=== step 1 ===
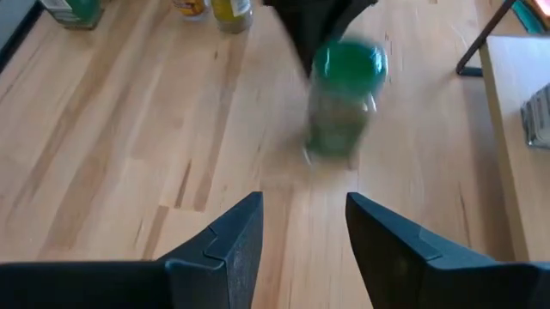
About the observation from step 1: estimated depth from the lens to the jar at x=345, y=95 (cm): 17.9
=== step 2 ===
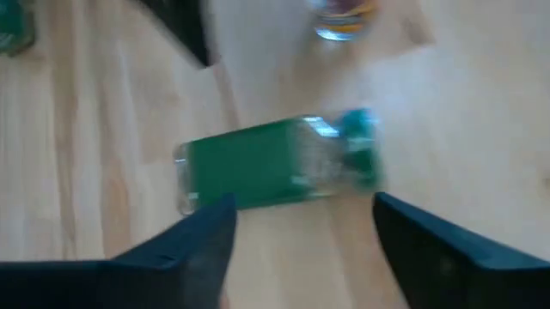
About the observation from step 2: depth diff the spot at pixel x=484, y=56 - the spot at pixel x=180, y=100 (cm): -5.9
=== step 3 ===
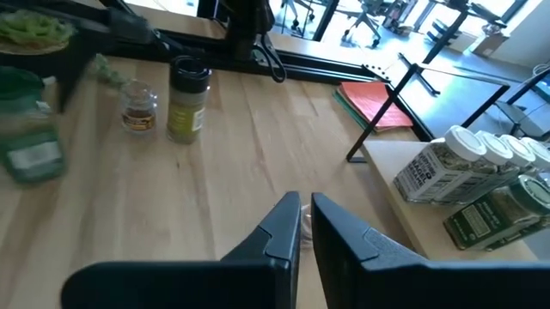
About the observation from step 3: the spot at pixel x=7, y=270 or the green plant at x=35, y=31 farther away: green plant at x=35, y=31
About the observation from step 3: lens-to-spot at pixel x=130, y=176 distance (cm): 31.6
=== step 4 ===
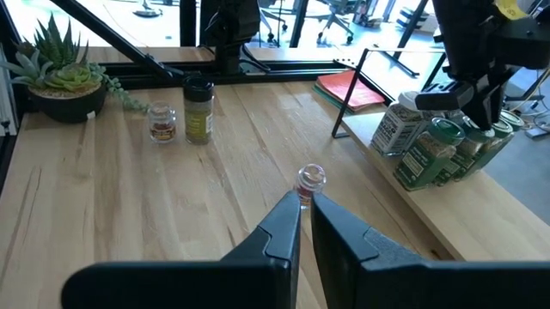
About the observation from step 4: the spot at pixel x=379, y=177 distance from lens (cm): 49.9
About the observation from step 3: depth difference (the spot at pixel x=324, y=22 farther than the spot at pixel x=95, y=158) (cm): 203.4
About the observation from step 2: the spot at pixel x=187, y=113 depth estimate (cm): 20.8
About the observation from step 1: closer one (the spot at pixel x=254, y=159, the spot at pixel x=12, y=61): spot at pixel x=254, y=159
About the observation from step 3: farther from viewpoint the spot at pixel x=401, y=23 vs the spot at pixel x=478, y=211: spot at pixel x=401, y=23
